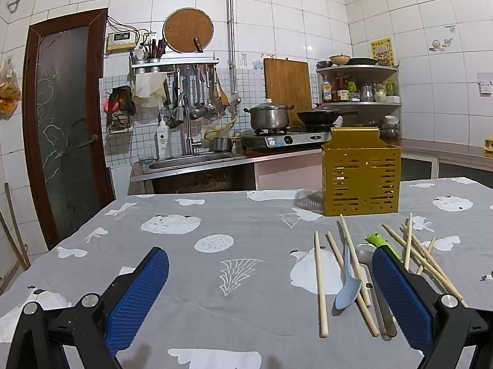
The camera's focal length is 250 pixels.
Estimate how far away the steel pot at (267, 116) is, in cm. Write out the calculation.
Real span: about 16.6 cm
Opposite edges: (268, 102), (270, 129)
Apparent span = sqrt((270 - 268)^2 + (129 - 102)^2) = 27 px
Distance from the camera = focal length * real span / apparent span = 250 * 16.6 / 27 = 153.7 cm
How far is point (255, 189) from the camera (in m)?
1.312
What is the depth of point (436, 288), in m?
0.215
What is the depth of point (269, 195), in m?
0.587
